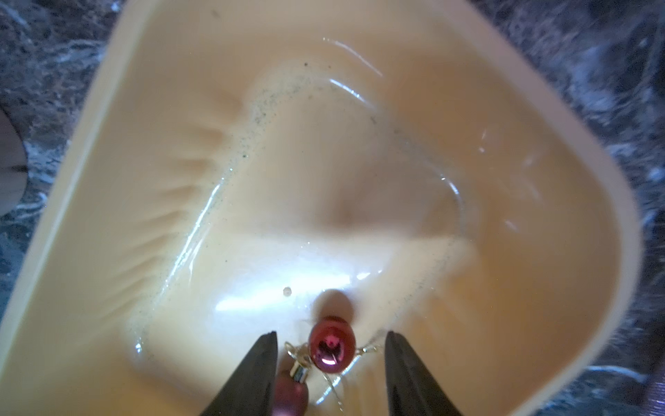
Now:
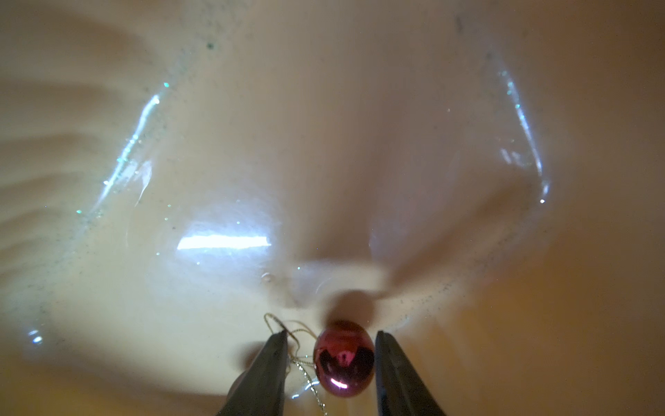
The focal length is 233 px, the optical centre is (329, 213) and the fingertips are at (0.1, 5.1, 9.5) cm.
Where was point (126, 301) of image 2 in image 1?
[195, 319]
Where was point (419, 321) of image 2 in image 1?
[406, 316]
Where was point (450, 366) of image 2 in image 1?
[430, 347]
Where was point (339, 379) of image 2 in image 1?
[328, 359]
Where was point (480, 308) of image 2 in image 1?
[448, 298]
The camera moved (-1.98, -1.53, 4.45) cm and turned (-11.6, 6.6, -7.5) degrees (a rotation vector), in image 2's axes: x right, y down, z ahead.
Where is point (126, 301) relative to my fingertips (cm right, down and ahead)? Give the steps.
Match in image 1: (195, 319)
Lens distortion: small
With the camera's turn undone = (195, 319) rotated by (11.6, -6.6, 7.5) degrees = (156, 252)
Shift in y = 252 - 301 = -49 px
Pixels from centre = 252 - 213 = 39 px
Depth = (focal length · move down - pixels from centre · move ahead) / shift = (233 · (-1.53) - 39 · 4.45) / (-49) = (-356.49 - 173.55) / (-49) = -530.04 / (-49) = 10.8 cm
Right of the camera ≈ -9.4 cm
Down from the camera ≈ 3.8 cm
From the fingertips = (right, down, depth) - fingertips = (-9.4, 3.8, 10.8) - (0.1, 5.1, 9.5) = (-9.5, -1.3, 1.3) cm
Between the fingers? no
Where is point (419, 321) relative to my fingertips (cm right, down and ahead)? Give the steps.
Match in image 1: (406, 316)
Lens distortion: small
With the camera's turn undone = (406, 316) rotated by (11.6, -6.6, 7.5) degrees = (363, 268)
Shift in x = 363 - 419 = -56 px
Pixels from centre = 363 - 329 = 34 px
Depth = (focal length · move right - pixels from centre · move ahead) / shift = (233 · (-1.98) - 34 · 4.45) / (-56) = (-461.34 - 151.3) / (-56) = -612.64 / (-56) = 10.9 cm
Right of the camera ≈ 4.2 cm
Down from the camera ≈ 4.7 cm
From the fingertips = (right, down, depth) - fingertips = (4.2, 4.7, 10.9) - (0.1, 5.1, 9.5) = (4.1, -0.4, 1.4) cm
Between the fingers? maybe
